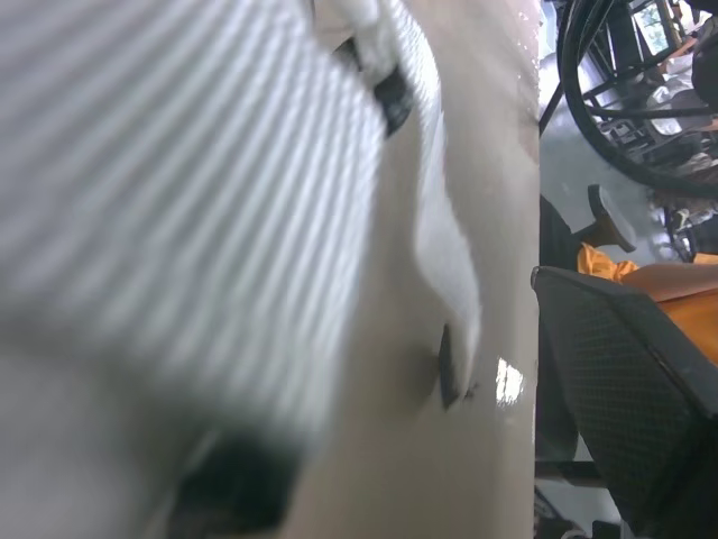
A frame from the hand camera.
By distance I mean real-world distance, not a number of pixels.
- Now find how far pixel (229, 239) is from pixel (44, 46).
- They're about 5.6 cm apart.
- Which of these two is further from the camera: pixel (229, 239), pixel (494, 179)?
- That would be pixel (494, 179).
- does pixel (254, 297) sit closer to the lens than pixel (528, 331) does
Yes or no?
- Yes.
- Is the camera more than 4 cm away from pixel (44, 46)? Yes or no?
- Yes.
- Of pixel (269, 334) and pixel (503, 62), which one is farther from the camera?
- It's pixel (503, 62).
